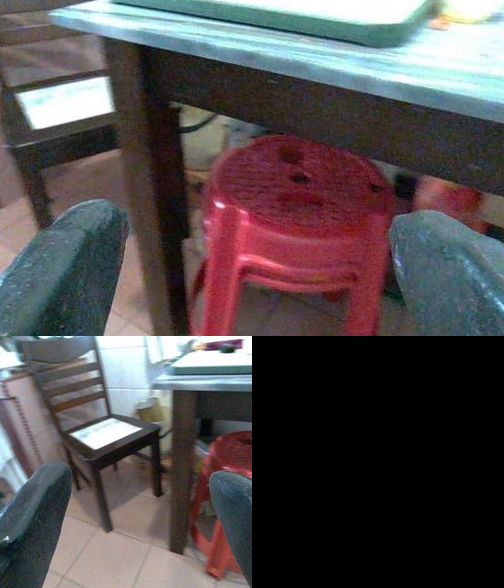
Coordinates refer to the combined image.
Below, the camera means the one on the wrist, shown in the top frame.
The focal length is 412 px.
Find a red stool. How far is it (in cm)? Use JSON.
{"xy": [295, 256], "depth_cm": 54.3}
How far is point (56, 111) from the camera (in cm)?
91.8
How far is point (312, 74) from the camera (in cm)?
36.5
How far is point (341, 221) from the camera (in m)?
0.553
